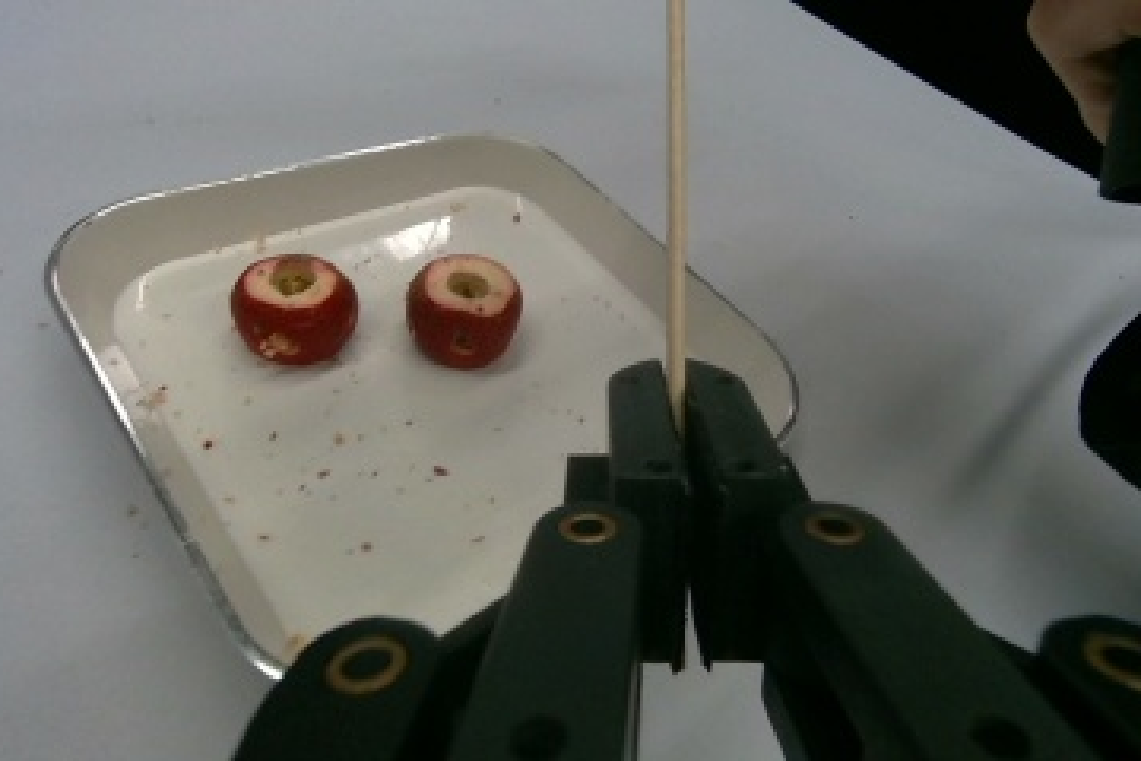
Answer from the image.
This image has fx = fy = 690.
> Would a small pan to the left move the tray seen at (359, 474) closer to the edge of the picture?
No
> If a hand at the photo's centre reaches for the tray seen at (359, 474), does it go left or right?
Left
